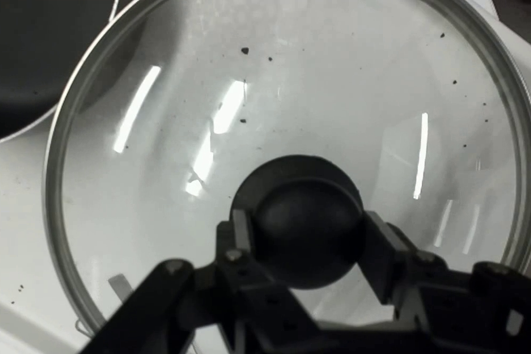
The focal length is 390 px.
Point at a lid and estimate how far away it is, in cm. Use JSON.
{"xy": [372, 84], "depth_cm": 30.8}
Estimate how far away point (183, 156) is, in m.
0.33
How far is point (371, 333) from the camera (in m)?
0.10
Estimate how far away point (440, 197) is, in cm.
32.4
